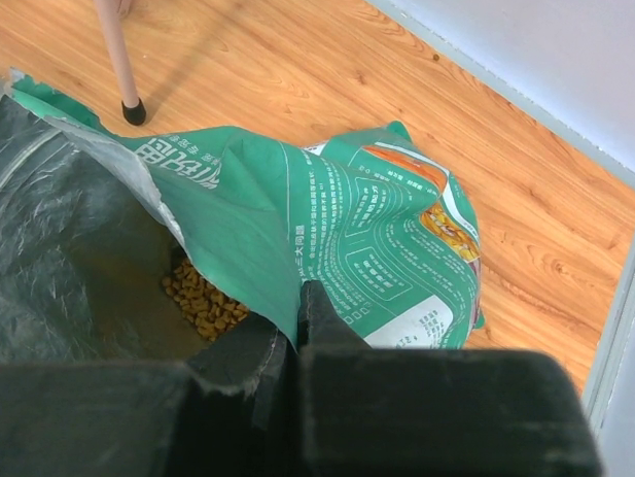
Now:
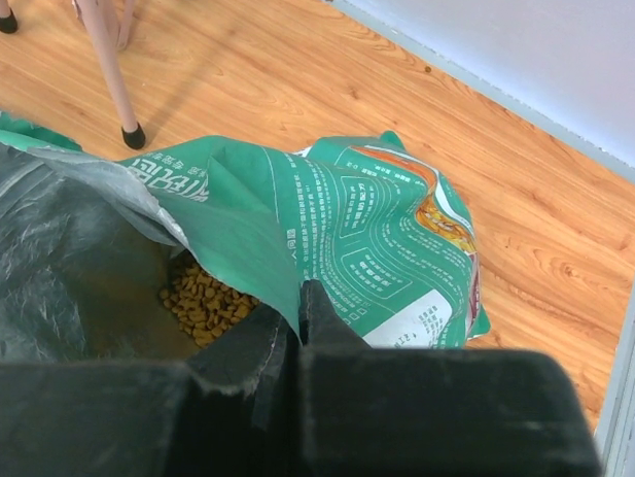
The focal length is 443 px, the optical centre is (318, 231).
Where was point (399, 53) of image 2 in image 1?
[408, 38]
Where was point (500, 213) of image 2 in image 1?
[498, 208]
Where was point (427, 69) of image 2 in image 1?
[435, 57]
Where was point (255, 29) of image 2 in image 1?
[263, 4]
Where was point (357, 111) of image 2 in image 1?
[363, 97]
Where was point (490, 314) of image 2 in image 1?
[483, 308]
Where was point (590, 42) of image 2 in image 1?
[601, 42]
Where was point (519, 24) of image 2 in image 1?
[532, 18]
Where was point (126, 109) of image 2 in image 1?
[127, 82]
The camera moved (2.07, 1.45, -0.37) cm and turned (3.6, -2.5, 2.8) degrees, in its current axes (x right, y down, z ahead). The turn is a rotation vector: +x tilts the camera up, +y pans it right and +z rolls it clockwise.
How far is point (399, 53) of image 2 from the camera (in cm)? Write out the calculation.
Match in image 1: (408, 38)
Lens distortion: small
Corrected for the turn = (408, 38) rotated by (-3.6, 2.5, -2.8) degrees = (417, 64)
Parallax in x = 417 − 399 = 18 px
Pixels from centre = 417 − 318 = 99 px
Depth = (focal length × move right − pixels from centre × move ahead) ÷ parallax = (443 × 2.07 − 99 × (-0.37)) ÷ 18 = (917.01 − (-36.63)) ÷ 18 = 953.64 ÷ 18 = 53.0 cm
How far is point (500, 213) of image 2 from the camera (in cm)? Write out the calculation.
Match in image 1: (498, 208)
Lens distortion: small
Corrected for the turn = (498, 208) rotated by (-3.6, 2.5, -2.8) degrees = (520, 226)
Parallax in x = 520 − 500 = 20 px
Pixels from centre = 520 − 318 = 202 px
Depth = (focal length × move right − pixels from centre × move ahead) ÷ parallax = (443 × 2.07 − 202 × (-0.37)) ÷ 20 = (917.01 − (-74.74)) ÷ 20 = 991.75 ÷ 20 = 49.6 cm
